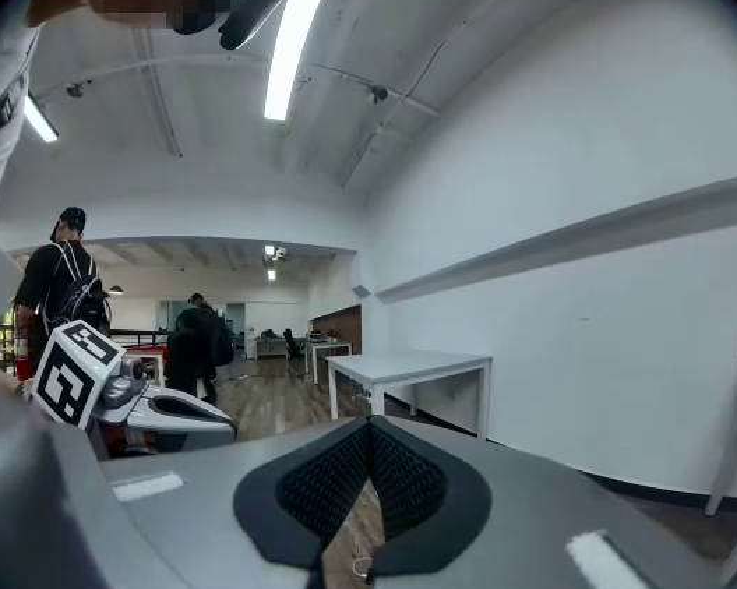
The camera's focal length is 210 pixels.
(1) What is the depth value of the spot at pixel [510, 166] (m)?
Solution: About 1.154 metres from the camera.
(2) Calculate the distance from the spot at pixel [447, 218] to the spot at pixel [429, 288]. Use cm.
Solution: Roughly 72.1 centimetres.
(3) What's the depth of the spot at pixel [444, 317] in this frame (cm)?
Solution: Its depth is about 190.2 centimetres.
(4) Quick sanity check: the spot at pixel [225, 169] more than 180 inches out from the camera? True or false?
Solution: False.
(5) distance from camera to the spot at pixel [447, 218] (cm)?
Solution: The depth is 170.8 centimetres.
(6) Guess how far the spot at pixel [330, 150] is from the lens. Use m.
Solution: Its depth is about 2.557 metres.
